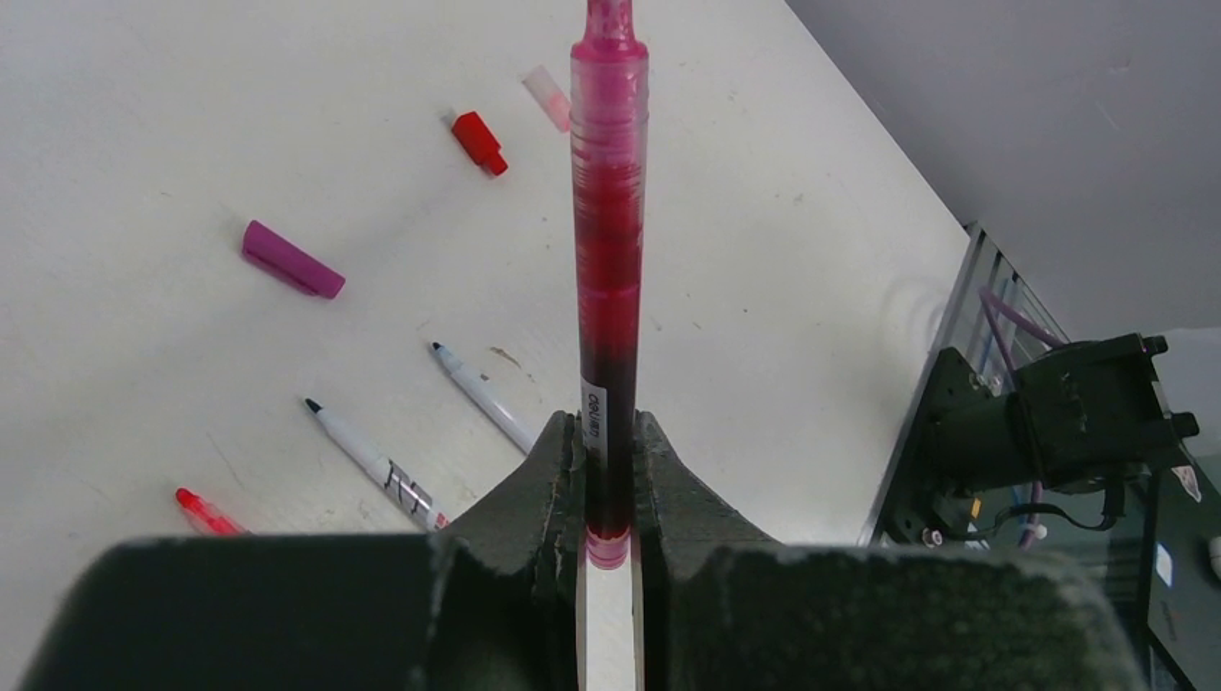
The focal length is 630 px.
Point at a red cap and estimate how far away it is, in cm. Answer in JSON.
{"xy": [472, 133], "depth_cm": 32.4}
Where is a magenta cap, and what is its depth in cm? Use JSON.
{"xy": [268, 251], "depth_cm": 24.9}
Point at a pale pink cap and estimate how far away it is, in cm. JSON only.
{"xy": [544, 89], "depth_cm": 37.5}
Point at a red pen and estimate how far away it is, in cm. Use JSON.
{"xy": [209, 518], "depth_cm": 21.1}
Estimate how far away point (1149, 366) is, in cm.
35.3
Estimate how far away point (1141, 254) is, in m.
0.591
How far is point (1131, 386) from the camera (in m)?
0.356
